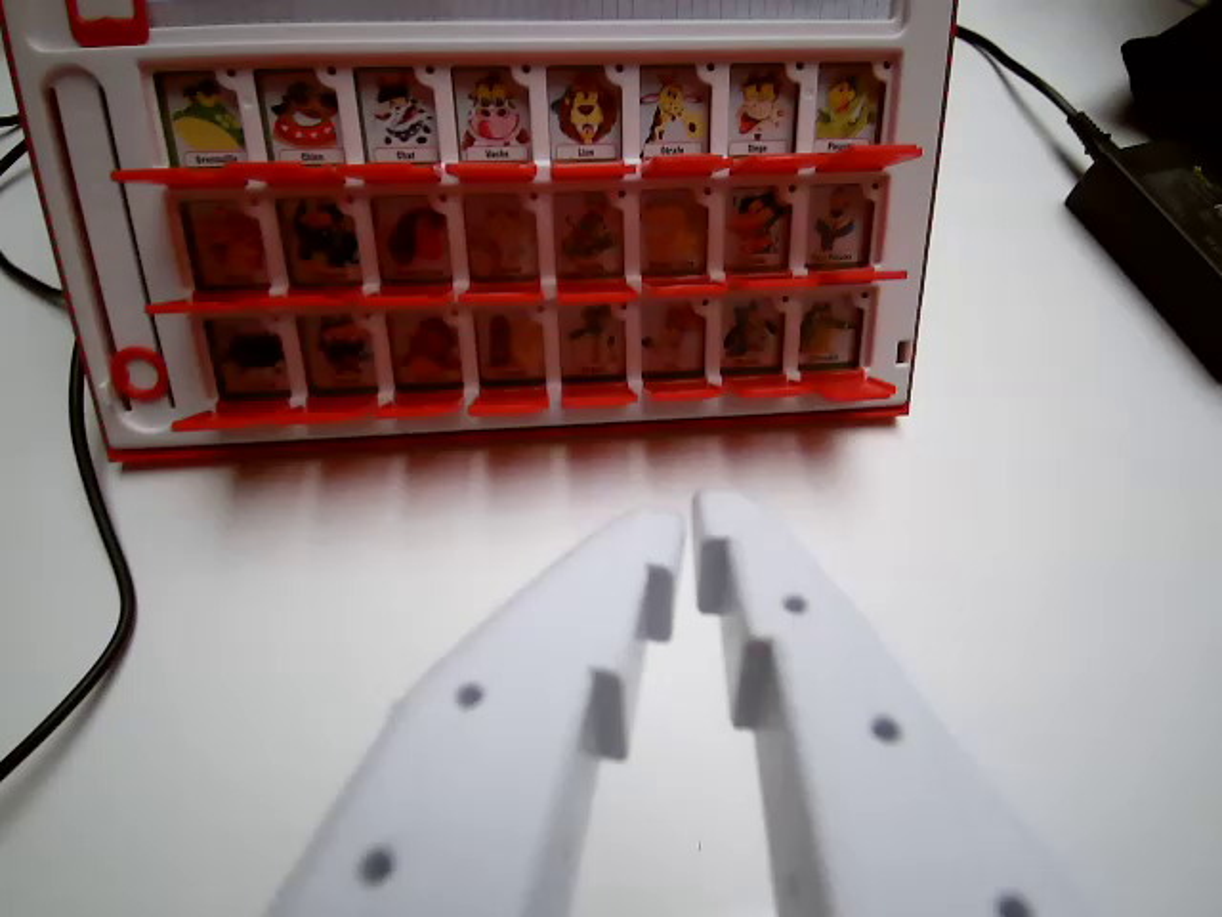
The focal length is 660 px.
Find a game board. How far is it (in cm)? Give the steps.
Location: (898, 230)
Edge pixels: (48, 233), (930, 233)
Apparent span = 930 − 48 = 882 px
Real span ≈ 30.7 cm
Distance from the camera = focal length × real span ÷ apparent span = 660 × 30.7 ÷ 882 = 23.0 cm
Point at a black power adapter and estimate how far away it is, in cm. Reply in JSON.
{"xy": [1156, 211], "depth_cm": 30.3}
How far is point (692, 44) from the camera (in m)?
0.218
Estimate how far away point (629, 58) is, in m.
0.220
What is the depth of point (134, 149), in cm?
21.2
